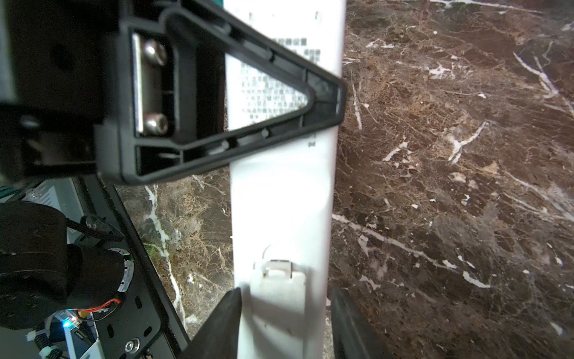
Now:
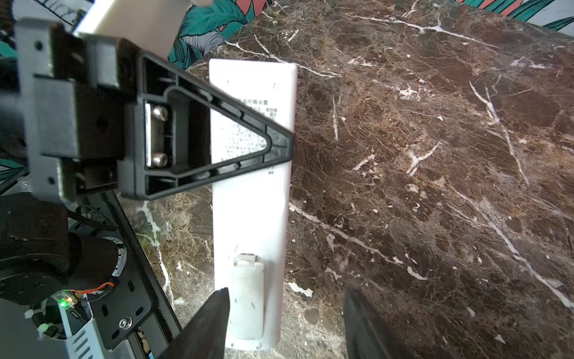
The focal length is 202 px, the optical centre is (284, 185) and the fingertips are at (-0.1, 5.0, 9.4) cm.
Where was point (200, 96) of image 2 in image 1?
[212, 26]
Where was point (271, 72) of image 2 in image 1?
[312, 2]
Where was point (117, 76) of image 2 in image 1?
out of view
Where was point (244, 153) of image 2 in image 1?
[274, 116]
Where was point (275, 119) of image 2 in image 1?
[318, 64]
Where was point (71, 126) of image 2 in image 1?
[1, 45]
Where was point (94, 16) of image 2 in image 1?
out of view
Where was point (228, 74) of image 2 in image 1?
[247, 6]
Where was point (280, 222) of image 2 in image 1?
[323, 215]
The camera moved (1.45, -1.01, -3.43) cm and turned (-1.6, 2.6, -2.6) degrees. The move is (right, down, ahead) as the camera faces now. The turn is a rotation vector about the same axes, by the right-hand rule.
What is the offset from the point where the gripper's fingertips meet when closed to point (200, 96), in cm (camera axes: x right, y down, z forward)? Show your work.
Match in image 1: (212, 26)
Lens distortion: small
With the camera's turn undone = (212, 26) rotated by (1.6, -2.6, 2.6) degrees = (207, 10)
Parallax in y = 10 - 96 = -86 px
Pixels from centre = 10 - 185 = -175 px
Depth = (focal length · move down - pixels from centre · move ahead) / parallax = (202 · (-1.01) - (-175) · (-3.43)) / (-86) = (-204.02 - 600.25) / (-86) = -804.27 / (-86) = 9.4 cm
Right of the camera ≈ -3.9 cm
Down from the camera ≈ -3.9 cm
Offset = (right, down, depth) - fingertips = (-3.9, -3.9, 9.4) - (-0.1, 5.0, 9.4) = (-3.8, -8.9, 0.0) cm
If I closed now, would that point be between the fingertips? no
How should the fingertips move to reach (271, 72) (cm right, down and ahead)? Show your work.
Match in image 1: (312, 2)
Lens distortion: small
With the camera's turn undone = (312, 2) rotated by (1.6, -2.6, 2.6) degrees = (312, -6)
Parallax in y = -6 - 72 = -78 px
Pixels from centre = -6 - 185 = -191 px
Depth = (focal length · move down - pixels from centre · move ahead) / parallax = (202 · (-1.01) - (-191) · (-3.43)) / (-78) = (-204.02 - 655.13) / (-78) = -859.15 / (-78) = 11.0 cm
Right of the camera ≈ -0.7 cm
Down from the camera ≈ -5.8 cm
Offset = (right, down, depth) - fingertips = (-0.7, -5.8, 11.0) - (-0.1, 5.0, 9.4) = (-0.6, -10.8, 1.6) cm
If I closed now, would that point be between the fingertips? no
